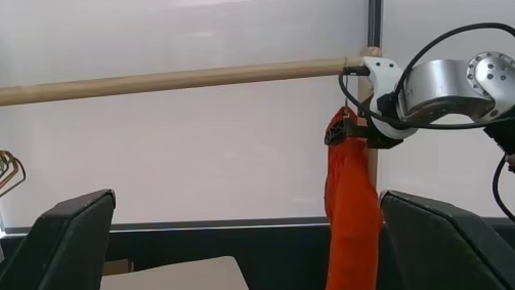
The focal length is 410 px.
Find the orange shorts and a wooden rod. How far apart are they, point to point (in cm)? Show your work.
Orange shorts: at (348, 253), depth ≈ 60.2 cm
Wooden rod: at (147, 82), depth ≈ 61.9 cm
Offset across the image ≈ 39.8 cm
Depth offset = 61.9 − 60.2 = 1.7 cm
Straight-line distance = √(offset across the image² + depth offset²) = √(39.8² + 1.7²) = 39.8 cm
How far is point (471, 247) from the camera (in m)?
0.072
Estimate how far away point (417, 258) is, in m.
0.092
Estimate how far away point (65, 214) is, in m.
0.082
